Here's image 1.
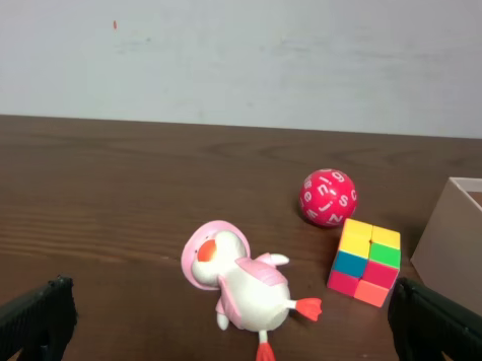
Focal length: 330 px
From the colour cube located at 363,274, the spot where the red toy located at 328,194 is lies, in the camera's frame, 0.4 inches to the left, 2.6 inches up and 2.6 inches forward.
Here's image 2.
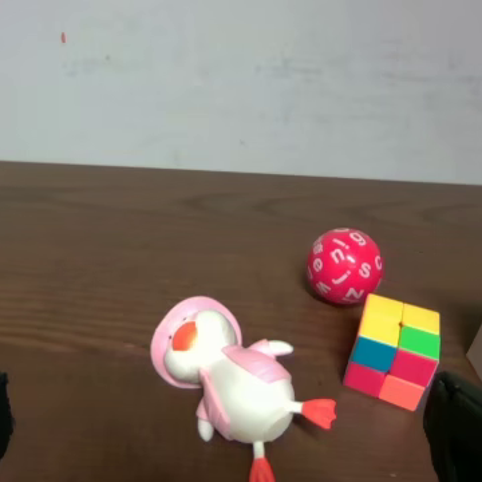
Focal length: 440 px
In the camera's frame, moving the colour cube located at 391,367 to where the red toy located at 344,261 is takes 0.4 inches to the left, 2.6 inches up and 2.6 inches forward.
